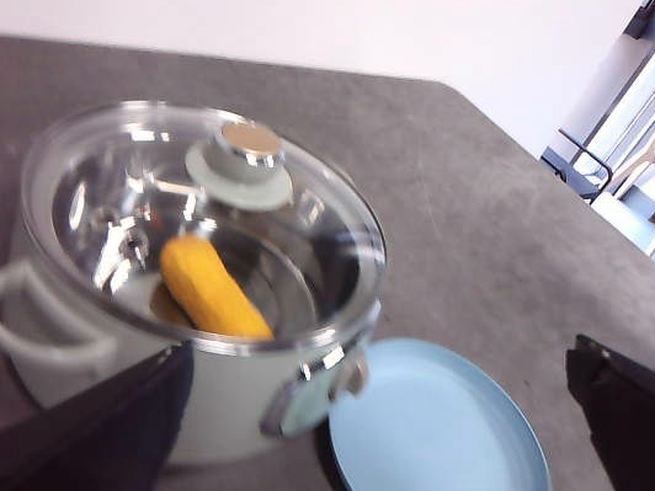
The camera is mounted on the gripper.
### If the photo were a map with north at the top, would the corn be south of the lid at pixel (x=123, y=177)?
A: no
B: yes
B

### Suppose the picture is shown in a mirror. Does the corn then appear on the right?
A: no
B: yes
B

